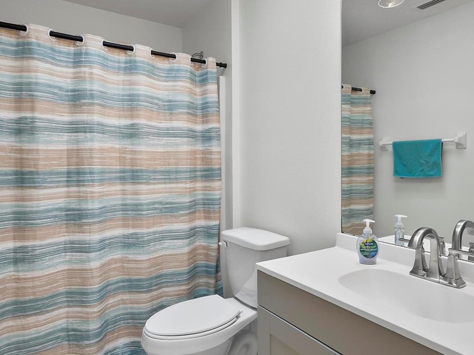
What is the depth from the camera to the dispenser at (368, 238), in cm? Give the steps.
Edge pixels: (367, 218), (367, 264)
Physical size across the view ~ 17.9 cm
Size in the image = 264 - 218 = 46 px
Focal length ~ 310 px
Depth = focal length * physical size / size in the image = 310 * 17.9 / 46 = 120.6 cm
